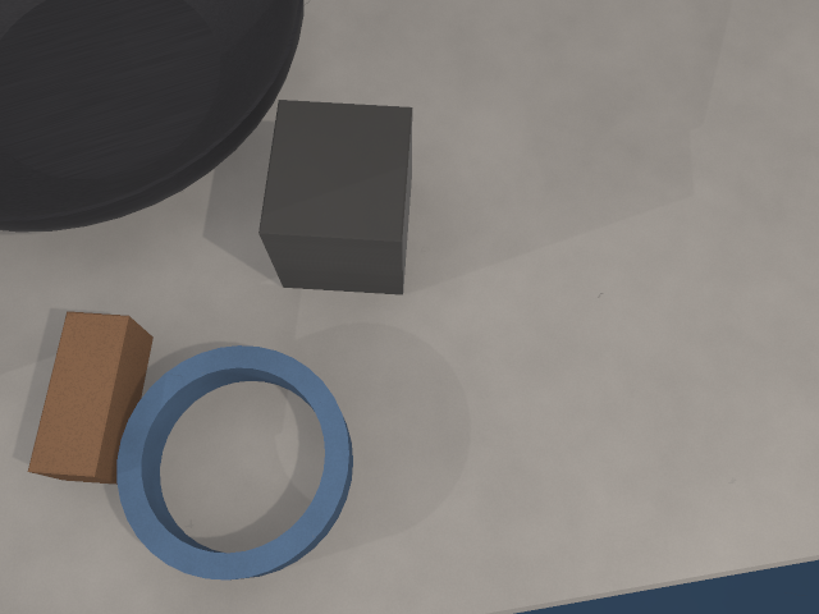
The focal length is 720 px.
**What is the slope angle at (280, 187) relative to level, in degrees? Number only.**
0

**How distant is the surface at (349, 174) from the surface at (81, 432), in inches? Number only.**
6.0

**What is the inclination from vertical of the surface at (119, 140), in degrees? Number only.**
90

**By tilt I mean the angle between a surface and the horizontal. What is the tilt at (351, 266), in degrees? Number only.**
90

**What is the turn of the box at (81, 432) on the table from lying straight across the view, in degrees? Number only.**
86

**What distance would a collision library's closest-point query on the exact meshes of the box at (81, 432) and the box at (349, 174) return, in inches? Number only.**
2.6

